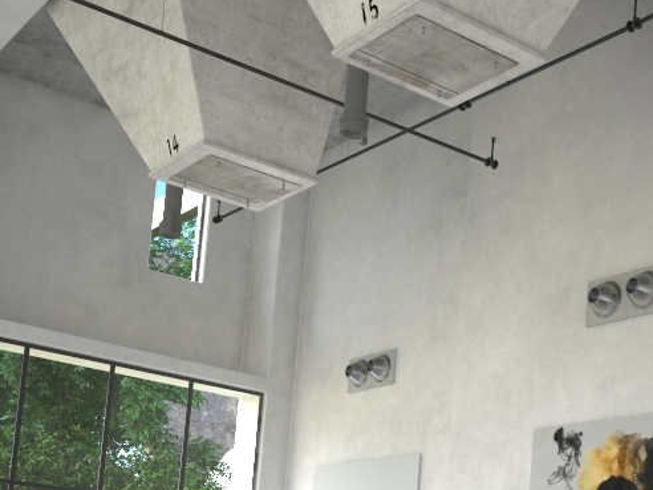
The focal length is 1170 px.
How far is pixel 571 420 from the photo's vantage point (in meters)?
11.4

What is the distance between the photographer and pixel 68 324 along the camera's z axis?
1605 cm

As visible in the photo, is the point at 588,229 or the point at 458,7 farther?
the point at 588,229

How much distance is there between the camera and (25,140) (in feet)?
53.7

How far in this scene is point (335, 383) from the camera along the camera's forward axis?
1600 cm

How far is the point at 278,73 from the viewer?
1139cm

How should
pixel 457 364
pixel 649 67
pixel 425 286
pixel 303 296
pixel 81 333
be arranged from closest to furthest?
pixel 649 67
pixel 457 364
pixel 425 286
pixel 81 333
pixel 303 296

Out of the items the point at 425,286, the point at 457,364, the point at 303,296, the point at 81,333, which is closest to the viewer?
the point at 457,364

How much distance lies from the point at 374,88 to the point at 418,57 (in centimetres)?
660

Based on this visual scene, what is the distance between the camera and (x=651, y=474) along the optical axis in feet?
33.8

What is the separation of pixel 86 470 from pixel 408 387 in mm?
19986

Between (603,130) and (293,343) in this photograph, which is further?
(293,343)

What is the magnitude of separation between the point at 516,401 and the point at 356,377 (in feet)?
11.8

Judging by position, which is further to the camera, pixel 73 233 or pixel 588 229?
pixel 73 233

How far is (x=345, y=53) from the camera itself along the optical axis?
9.24 metres

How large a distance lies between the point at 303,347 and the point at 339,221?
6.06 ft

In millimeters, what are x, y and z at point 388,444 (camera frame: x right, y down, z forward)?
(770, 2481, 14615)

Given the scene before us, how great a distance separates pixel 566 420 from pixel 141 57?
5320 millimetres

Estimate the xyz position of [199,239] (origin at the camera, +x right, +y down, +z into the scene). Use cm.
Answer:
(-185, -5, 1767)

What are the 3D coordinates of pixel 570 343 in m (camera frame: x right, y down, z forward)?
(2.45, 0.96, 11.71)

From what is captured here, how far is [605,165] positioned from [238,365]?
284 inches

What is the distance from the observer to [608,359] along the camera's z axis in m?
11.2

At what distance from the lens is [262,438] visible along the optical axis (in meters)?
16.4
